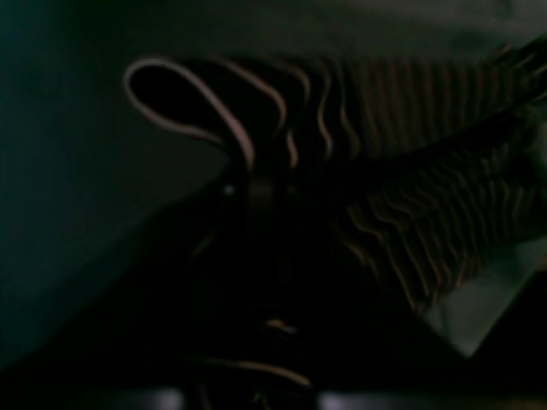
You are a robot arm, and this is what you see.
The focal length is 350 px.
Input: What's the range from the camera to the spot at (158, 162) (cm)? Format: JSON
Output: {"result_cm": 19.3}
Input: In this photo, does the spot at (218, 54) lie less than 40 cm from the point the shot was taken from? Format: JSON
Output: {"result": true}
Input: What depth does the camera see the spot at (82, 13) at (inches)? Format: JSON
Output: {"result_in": 6.9}
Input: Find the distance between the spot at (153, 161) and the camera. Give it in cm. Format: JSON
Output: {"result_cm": 19.1}
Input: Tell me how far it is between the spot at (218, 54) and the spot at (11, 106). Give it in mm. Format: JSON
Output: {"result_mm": 121}
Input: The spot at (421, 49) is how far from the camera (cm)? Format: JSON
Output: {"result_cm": 35.7}
